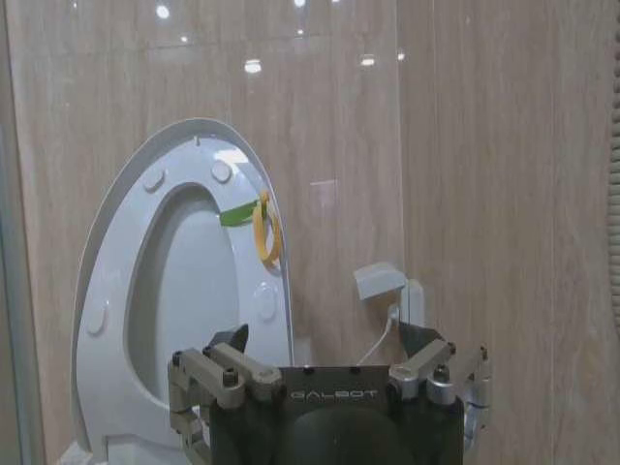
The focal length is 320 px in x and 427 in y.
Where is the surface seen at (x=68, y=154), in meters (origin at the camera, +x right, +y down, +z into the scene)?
(-0.693, -0.179, 0.856)

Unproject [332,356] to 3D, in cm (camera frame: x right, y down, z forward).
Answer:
(4.8, 24.5, 86.6)

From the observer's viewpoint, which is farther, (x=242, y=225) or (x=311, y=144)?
(x=311, y=144)

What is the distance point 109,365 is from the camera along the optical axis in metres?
0.527

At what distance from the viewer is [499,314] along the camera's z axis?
17.71 inches

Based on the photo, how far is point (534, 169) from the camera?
373mm

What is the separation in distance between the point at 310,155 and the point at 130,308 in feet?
1.713

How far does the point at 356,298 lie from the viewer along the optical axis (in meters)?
0.861

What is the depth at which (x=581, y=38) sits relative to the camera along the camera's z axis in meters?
0.305

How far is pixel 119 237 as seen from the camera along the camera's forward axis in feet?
1.917

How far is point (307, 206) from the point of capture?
2.857 ft

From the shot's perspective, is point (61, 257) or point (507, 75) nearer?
point (507, 75)

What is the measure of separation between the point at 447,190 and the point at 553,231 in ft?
0.922

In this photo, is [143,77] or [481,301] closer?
[481,301]

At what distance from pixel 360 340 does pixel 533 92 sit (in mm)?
608

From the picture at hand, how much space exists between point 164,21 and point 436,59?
2.379 feet

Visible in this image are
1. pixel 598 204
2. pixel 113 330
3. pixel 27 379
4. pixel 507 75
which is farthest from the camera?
pixel 27 379

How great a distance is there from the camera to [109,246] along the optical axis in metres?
0.583

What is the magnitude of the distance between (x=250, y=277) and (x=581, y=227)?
441mm

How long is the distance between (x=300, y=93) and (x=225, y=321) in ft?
1.708

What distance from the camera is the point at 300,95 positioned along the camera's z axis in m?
0.867

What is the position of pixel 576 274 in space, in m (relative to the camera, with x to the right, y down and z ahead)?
(0.266, 0.027, 0.315)

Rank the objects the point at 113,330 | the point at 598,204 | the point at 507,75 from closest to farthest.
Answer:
the point at 598,204 → the point at 507,75 → the point at 113,330
